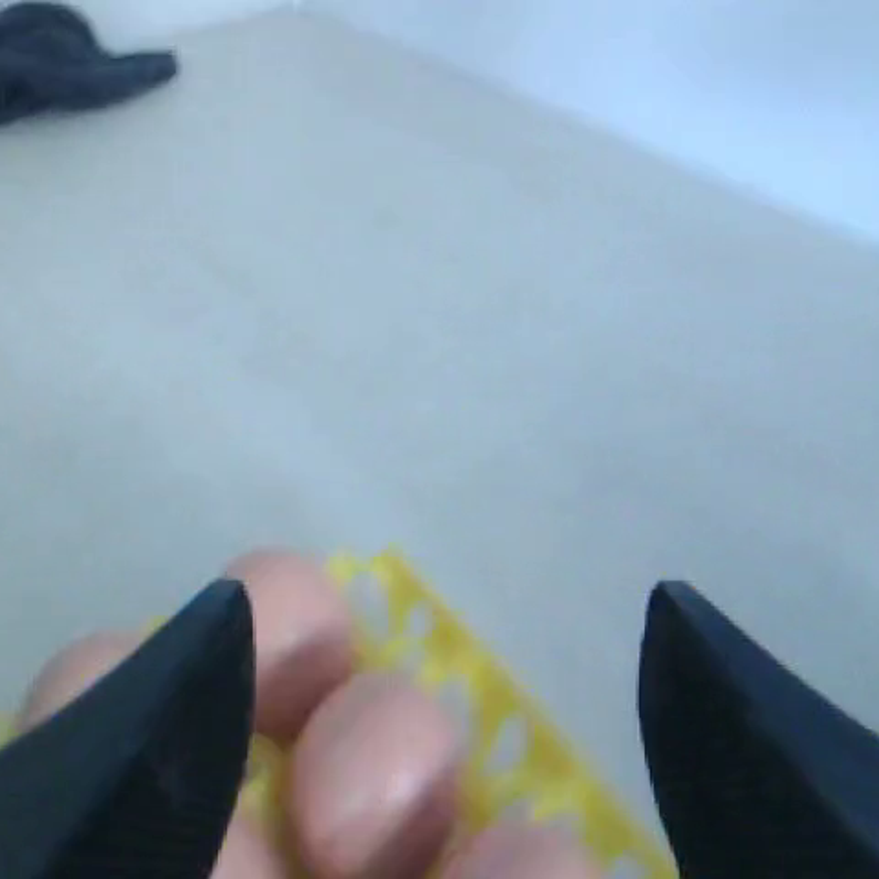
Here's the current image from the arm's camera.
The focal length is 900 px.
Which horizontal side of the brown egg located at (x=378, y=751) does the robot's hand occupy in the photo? right
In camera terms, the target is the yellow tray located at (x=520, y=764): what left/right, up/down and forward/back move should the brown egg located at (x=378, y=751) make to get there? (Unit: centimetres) right: 3.7 / down: 2.6 / forward: 5.7
